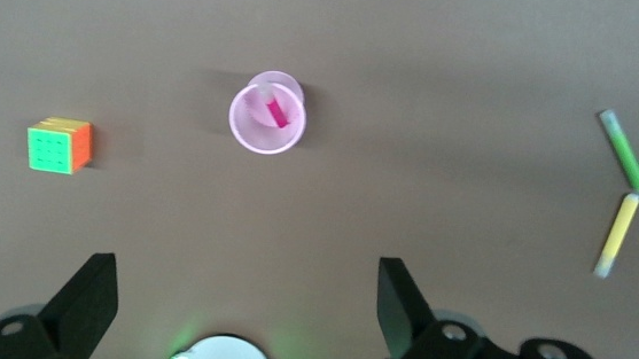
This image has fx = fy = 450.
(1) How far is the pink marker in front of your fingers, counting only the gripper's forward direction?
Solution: about 0.395 m
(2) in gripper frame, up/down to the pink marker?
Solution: 0.059 m up
